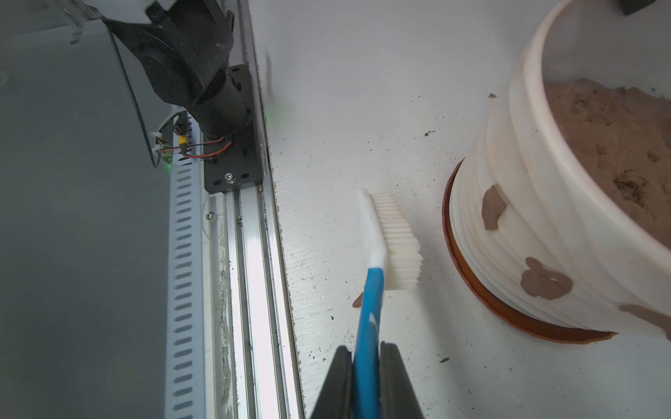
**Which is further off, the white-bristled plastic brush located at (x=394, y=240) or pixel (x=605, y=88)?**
Pixel (x=605, y=88).

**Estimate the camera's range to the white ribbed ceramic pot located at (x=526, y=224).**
133 mm.

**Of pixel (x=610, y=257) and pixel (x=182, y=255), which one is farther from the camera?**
Pixel (x=182, y=255).

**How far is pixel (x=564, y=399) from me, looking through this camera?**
213 mm.

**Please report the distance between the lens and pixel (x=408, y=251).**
132 mm.

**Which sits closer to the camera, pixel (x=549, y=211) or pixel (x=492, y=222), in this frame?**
Pixel (x=549, y=211).

